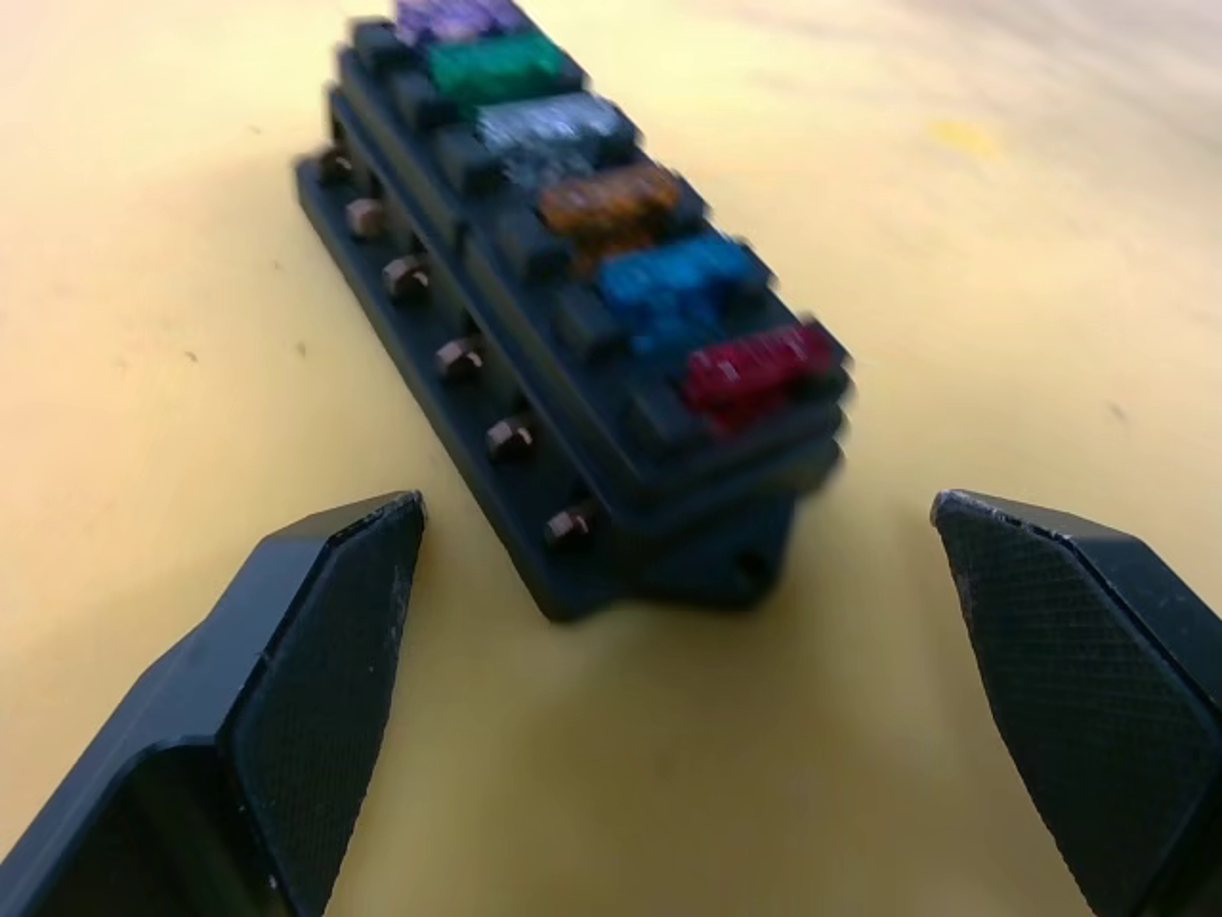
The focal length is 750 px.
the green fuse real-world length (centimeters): 2
